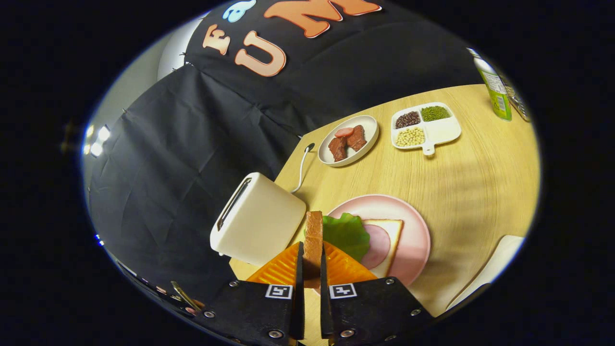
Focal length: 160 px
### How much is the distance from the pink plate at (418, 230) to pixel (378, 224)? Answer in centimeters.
roughly 6.0 centimeters

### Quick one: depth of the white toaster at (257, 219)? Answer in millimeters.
292 millimeters, roughly.

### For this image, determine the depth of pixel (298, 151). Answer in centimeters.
Estimated at 72.5 centimeters.

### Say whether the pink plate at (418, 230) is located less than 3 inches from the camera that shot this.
nope

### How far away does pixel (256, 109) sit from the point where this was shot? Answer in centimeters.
Somewhere near 97.6 centimeters.

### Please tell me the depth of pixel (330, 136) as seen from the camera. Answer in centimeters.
Looks like 51.6 centimeters.

